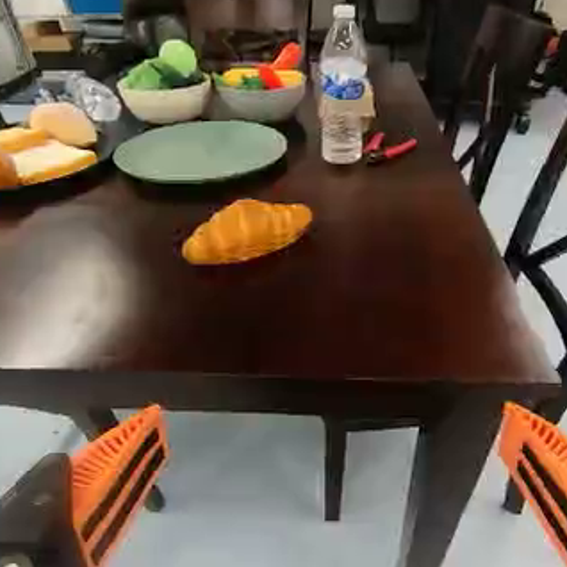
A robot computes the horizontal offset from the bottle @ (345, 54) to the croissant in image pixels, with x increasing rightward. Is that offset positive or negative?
negative
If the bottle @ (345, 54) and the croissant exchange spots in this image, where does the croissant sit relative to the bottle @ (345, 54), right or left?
right
